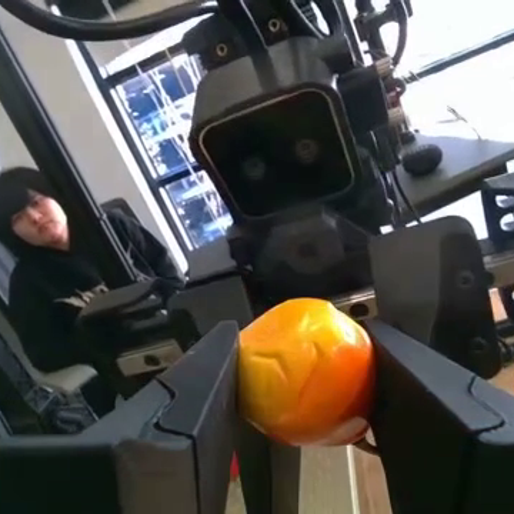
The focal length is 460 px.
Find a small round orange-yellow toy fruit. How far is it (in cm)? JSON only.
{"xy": [304, 359], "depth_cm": 8.7}
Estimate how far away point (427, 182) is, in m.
0.963
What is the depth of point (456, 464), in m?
0.063
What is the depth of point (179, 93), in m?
3.432
